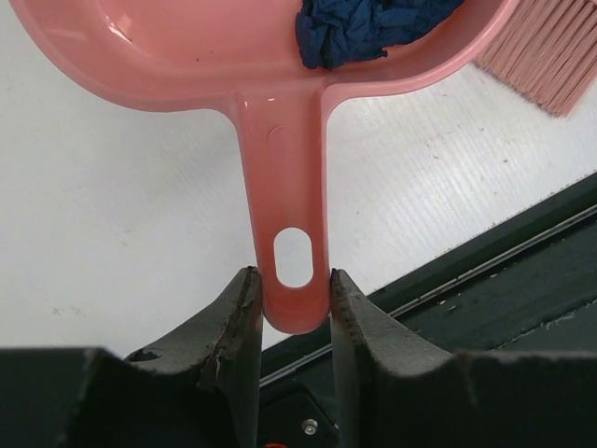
Q1. Find the distance between the point at column 229, row 262 and the point at column 37, row 103. (Unit: inches)
A1. Approximately 7.0 in

Q2. Between the point at column 37, row 103 and the point at column 401, row 78, which is nearer the lens?
A2. The point at column 401, row 78

Q3. What's the depth of the point at column 145, row 282 in this frame (inches)?
A3. Approximately 12.9 in

Q4. Determine whether the point at column 319, row 95 is positioned farther from the camera than the point at column 70, row 203.
A4. No

Q5. What is the distance between the point at column 498, row 93 and the point at column 401, row 78, measured point to point (inches)?
A5. Approximately 7.6 in

